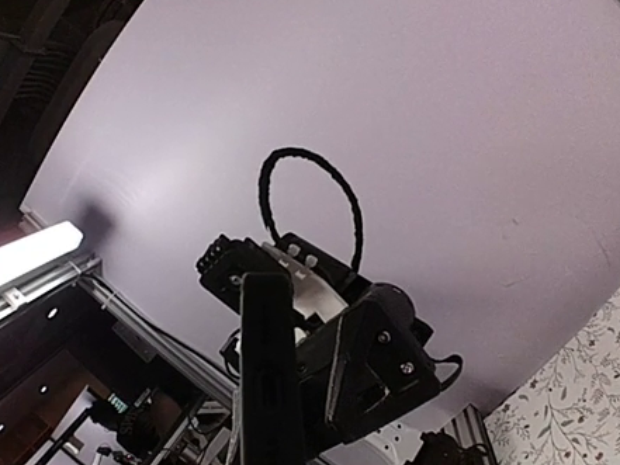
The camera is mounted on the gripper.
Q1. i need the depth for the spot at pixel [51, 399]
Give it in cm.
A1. The depth is 444.2 cm.

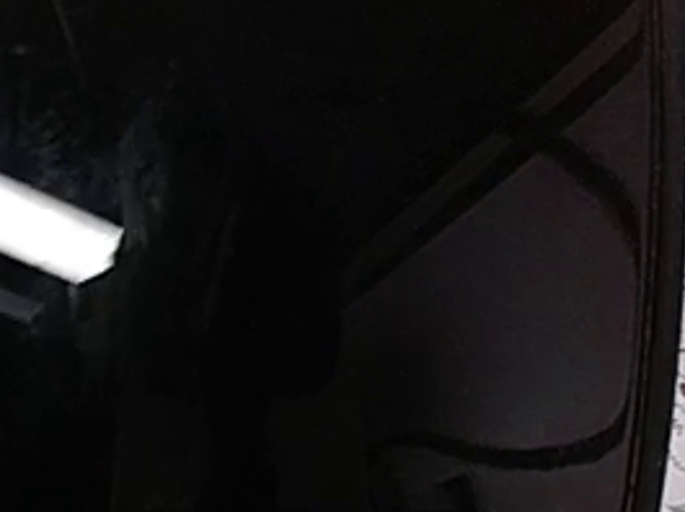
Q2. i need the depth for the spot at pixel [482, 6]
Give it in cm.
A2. The depth is 6.9 cm.

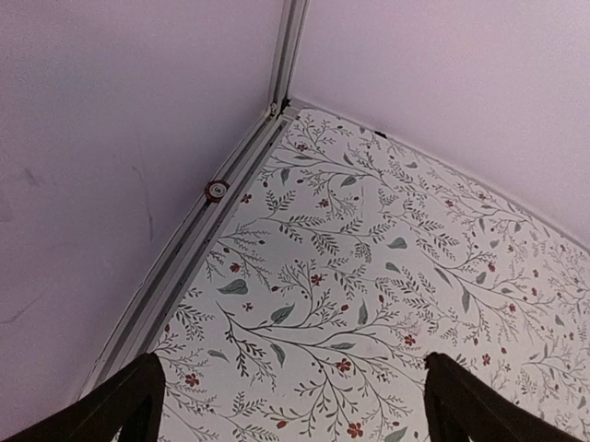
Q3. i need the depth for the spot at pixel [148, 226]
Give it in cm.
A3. The depth is 33.8 cm.

